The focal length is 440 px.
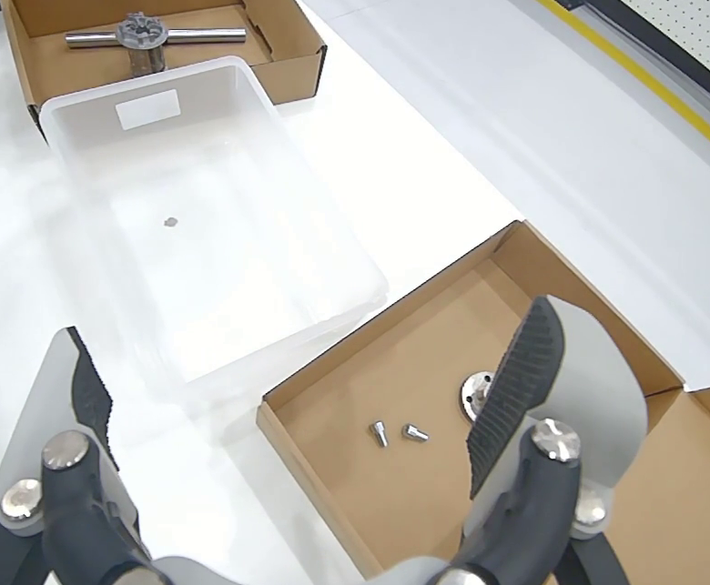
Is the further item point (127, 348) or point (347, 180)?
point (347, 180)

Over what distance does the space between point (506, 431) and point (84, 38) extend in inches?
25.34

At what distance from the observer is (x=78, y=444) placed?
75mm

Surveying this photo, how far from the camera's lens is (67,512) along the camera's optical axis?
6.6 cm

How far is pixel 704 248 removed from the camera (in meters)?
1.46

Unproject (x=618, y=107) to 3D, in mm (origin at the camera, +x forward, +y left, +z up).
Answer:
(1674, -998, 696)

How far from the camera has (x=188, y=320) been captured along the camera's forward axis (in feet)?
1.28

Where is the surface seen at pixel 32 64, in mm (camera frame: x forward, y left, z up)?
(457, 378, 265)

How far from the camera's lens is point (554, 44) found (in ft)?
5.81

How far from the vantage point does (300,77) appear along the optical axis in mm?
517

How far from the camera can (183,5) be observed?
56.4cm

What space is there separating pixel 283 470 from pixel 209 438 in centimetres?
6.6

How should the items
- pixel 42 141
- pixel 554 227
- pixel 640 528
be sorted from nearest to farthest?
pixel 640 528, pixel 42 141, pixel 554 227

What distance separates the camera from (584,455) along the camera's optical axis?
3.31 inches

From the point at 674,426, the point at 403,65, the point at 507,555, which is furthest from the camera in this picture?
the point at 403,65

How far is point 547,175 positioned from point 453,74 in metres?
0.51

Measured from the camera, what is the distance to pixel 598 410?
0.272ft

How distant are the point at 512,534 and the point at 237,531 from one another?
0.32 meters

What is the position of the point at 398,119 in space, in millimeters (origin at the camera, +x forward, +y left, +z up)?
(552, -52, 217)

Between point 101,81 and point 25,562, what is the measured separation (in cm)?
56.6

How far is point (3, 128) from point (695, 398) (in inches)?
28.80

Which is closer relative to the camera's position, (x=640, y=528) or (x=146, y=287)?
(x=640, y=528)
